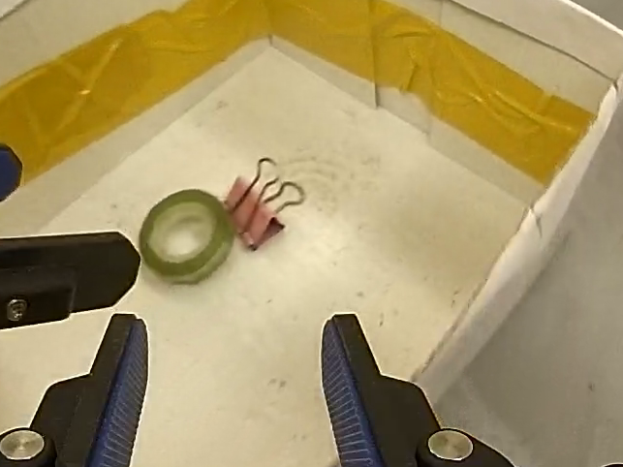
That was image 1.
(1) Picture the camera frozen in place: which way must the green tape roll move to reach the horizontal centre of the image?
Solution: right
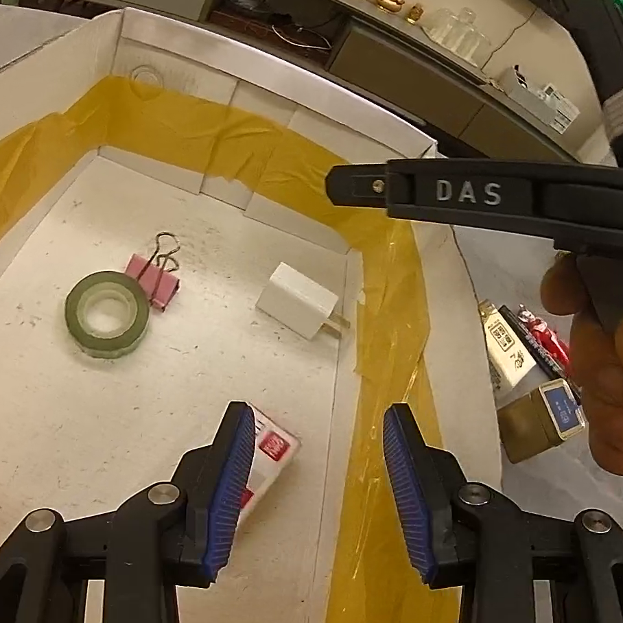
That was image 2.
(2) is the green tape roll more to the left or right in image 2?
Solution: left
